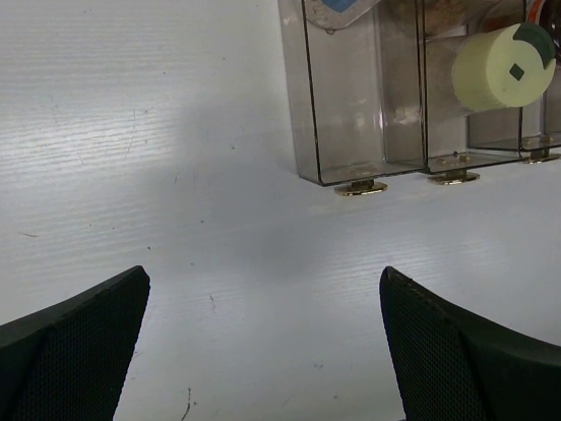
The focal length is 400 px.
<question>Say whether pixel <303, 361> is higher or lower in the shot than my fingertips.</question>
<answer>In the shot, pixel <303, 361> appears lower than the fingertips.</answer>
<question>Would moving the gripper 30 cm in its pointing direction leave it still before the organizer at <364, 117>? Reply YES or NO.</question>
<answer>NO.</answer>
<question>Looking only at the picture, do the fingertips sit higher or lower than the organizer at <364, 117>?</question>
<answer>In the picture, the fingertips appear lower than the organizer at <364, 117>.</answer>
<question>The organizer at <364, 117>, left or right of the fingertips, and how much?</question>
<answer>It's 7.6 cm to the right.</answer>
